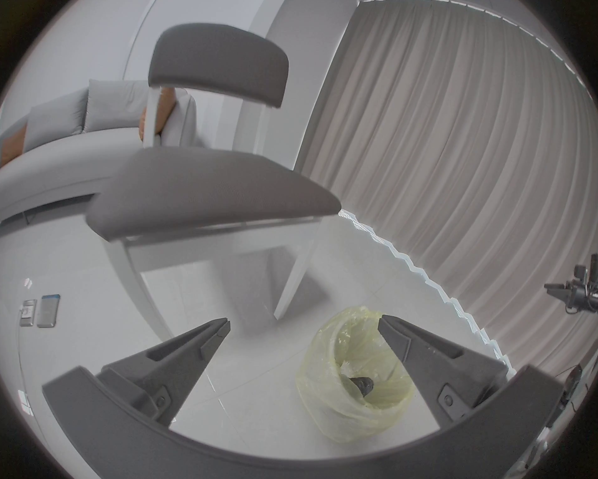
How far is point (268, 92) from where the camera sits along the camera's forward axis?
373 mm

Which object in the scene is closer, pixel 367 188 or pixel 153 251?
pixel 153 251

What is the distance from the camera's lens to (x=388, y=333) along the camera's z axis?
74 mm

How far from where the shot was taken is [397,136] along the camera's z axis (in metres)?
1.14

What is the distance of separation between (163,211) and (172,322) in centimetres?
46.2

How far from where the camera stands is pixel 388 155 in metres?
1.24

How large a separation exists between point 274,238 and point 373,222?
143.2 centimetres

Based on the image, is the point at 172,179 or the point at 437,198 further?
the point at 437,198

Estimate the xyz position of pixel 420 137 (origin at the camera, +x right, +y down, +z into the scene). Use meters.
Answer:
(1.007, -0.844, 1.014)

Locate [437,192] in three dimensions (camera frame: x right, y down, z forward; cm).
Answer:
(104.0, -35.2, 97.4)

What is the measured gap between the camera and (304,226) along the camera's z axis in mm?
301

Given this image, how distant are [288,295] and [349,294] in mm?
410

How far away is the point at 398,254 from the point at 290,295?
120.5cm

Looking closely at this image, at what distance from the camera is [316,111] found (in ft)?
5.54

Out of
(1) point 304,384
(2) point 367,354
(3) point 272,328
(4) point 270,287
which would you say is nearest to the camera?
(1) point 304,384

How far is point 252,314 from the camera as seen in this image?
0.52 meters

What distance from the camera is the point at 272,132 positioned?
1626mm

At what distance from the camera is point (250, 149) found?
161.6cm

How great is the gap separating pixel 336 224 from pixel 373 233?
1.302 feet

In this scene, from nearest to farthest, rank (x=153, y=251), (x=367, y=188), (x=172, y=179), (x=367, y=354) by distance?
(x=153, y=251)
(x=172, y=179)
(x=367, y=354)
(x=367, y=188)

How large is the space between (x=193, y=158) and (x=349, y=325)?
0.48 meters

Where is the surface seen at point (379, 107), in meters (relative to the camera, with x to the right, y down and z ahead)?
(0.759, -1.250, 1.176)

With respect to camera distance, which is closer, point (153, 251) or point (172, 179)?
point (153, 251)
